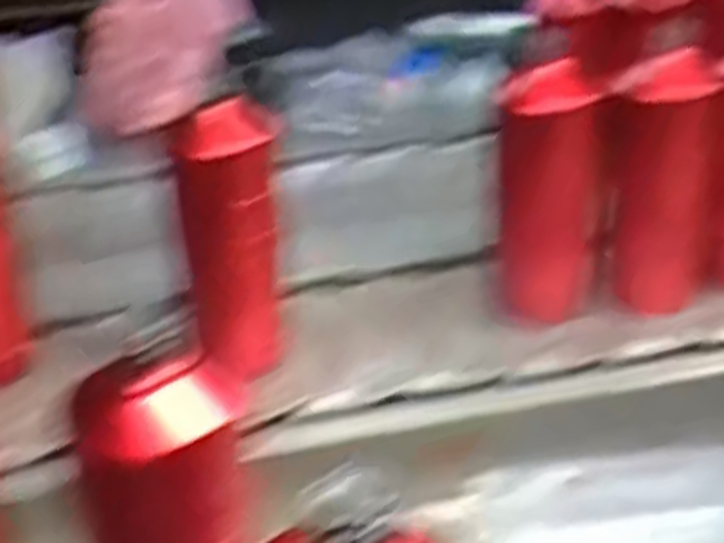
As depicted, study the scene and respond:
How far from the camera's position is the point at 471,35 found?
1.663 metres

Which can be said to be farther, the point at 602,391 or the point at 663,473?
the point at 602,391

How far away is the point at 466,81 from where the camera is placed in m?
1.039

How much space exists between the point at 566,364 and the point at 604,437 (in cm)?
6.2

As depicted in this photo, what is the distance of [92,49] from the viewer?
1268 mm

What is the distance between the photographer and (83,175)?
1.164 metres

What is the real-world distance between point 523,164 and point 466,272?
110 mm

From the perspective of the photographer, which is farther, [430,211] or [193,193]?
[430,211]

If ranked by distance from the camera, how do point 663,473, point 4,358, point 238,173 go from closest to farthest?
point 663,473 < point 238,173 < point 4,358

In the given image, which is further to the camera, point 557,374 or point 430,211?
point 430,211

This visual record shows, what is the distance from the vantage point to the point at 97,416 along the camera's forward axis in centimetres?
41.6

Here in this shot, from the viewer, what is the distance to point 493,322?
0.743m

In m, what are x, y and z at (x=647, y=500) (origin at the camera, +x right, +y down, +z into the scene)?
(0.164, 0.131, 0.578)

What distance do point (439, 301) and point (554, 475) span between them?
0.236 meters

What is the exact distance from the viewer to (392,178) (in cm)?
103.2

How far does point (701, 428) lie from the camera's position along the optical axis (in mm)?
773

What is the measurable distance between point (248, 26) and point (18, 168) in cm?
32.3

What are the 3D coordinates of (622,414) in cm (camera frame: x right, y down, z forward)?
(18.6, 10.2, 71.8)

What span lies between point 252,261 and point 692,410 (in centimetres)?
33.6

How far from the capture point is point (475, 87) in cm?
103.4

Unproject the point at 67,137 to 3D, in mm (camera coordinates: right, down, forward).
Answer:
(-340, -155, 1155)

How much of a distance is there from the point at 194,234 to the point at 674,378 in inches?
13.53

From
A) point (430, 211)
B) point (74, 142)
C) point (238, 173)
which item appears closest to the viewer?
point (238, 173)
